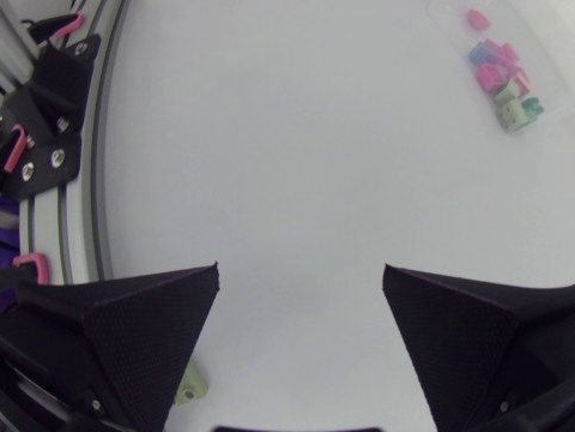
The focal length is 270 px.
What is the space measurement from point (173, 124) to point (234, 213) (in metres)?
0.097

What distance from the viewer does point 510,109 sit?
227 millimetres

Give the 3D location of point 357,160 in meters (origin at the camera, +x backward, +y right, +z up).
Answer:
(-0.220, 0.059, 0.047)

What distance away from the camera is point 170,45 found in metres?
0.229

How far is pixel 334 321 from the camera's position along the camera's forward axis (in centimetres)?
19.3

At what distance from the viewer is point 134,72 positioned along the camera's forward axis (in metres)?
0.219

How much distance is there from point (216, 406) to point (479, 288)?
0.667 ft

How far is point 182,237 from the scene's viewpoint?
195mm

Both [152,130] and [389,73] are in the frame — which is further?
[389,73]

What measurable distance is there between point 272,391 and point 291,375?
0.068 feet

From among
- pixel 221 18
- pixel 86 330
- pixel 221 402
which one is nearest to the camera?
pixel 86 330

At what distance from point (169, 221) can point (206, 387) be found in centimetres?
13.0

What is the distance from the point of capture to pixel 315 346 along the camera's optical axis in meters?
0.188

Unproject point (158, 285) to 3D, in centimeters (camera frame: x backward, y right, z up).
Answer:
(-6.5, -3.4, -1.8)

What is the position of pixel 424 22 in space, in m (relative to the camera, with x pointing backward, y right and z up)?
(-0.277, 0.191, 0.274)

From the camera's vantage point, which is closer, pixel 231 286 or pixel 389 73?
pixel 231 286

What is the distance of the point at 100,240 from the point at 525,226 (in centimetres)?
42.6

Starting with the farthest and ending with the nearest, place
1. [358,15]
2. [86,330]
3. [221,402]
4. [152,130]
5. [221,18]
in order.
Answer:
[358,15] > [221,18] > [152,130] > [221,402] > [86,330]

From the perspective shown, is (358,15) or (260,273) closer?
(260,273)

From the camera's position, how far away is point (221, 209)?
0.202 m

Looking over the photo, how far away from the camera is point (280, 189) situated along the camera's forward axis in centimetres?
20.9

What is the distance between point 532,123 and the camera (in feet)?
0.728

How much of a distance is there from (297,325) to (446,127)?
239 mm
